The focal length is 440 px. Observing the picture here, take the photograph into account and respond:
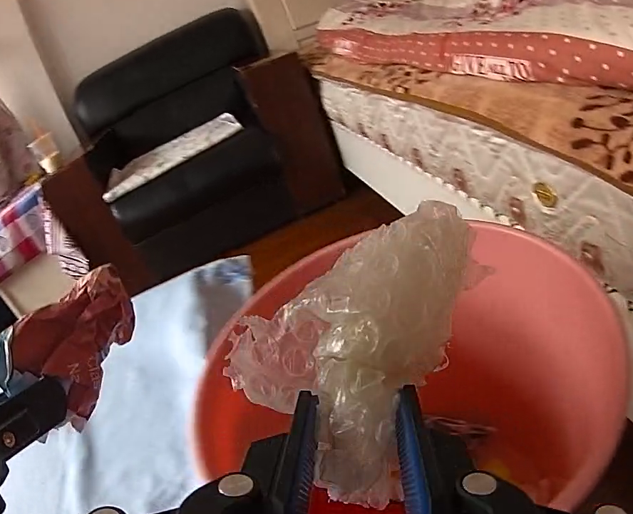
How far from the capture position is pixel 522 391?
294 millimetres

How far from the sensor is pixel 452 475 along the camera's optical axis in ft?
0.258

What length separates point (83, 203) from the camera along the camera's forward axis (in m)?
1.272

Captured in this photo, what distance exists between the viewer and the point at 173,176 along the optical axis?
1311 mm

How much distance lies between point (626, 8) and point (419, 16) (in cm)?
64.6

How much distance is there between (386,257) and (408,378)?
3.8cm

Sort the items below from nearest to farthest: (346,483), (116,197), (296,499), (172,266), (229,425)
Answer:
(296,499) < (346,483) < (229,425) < (116,197) < (172,266)

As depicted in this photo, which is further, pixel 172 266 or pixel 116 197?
pixel 172 266

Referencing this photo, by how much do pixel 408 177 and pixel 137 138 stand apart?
3.836ft

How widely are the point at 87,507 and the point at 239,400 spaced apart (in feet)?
0.456

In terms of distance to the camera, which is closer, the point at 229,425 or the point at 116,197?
the point at 229,425

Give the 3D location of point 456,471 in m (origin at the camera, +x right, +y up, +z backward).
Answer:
(0.028, -0.044, -0.079)

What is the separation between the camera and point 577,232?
0.481m

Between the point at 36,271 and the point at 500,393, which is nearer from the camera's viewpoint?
the point at 500,393

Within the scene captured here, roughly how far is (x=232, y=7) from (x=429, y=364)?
203.9cm

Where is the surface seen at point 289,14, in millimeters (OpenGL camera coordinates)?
(-139, 1059, -1712)

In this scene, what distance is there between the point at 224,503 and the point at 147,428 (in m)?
0.243

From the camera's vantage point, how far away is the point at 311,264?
29.8 centimetres

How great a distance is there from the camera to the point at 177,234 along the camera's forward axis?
1.395 m

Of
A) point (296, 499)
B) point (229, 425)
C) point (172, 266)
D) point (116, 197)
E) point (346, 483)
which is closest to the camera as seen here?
point (296, 499)

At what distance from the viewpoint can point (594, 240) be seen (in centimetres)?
45.3

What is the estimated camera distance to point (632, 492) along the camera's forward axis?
1.376 feet

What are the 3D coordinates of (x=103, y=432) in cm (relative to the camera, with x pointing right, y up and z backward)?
(-16.6, -13.0, -28.9)
